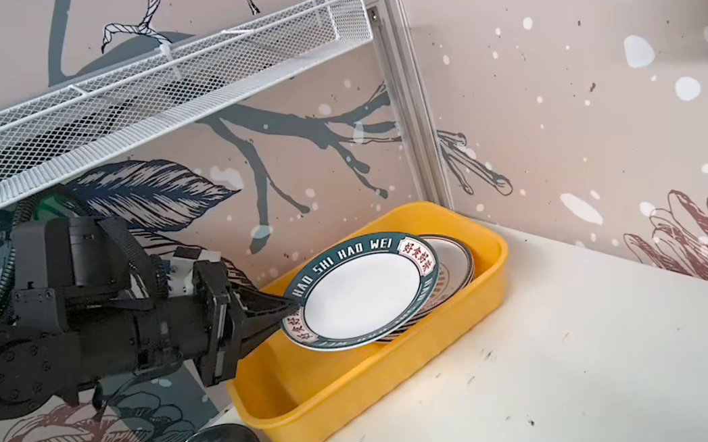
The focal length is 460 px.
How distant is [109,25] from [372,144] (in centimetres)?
35.2

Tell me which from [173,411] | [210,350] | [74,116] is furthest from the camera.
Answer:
[173,411]

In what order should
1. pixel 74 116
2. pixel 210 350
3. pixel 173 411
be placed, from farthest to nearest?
pixel 173 411 → pixel 74 116 → pixel 210 350

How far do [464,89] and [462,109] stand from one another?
31mm

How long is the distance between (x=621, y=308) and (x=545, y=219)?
0.191 meters

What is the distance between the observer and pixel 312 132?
675 millimetres

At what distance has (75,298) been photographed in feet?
1.248

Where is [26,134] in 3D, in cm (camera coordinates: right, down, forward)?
(-28.8, -7.1, 47.2)

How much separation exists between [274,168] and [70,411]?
354 mm

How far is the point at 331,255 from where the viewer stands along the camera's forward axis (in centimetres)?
62.7

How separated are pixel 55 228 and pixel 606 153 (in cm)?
54.8

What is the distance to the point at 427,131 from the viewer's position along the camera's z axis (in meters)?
0.749

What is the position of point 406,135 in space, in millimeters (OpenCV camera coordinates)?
(92, -130, 756)

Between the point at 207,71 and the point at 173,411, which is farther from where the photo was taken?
the point at 173,411

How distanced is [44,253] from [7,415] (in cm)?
10.4

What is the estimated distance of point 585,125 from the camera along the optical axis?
1.721 feet

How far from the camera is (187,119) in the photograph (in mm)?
471

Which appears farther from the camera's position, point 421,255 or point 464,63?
point 464,63

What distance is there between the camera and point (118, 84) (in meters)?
0.493

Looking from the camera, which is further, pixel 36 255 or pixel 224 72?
pixel 224 72

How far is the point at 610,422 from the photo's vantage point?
376 mm

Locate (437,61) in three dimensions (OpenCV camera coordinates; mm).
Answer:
(127, -218, 675)

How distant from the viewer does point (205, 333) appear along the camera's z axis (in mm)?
439
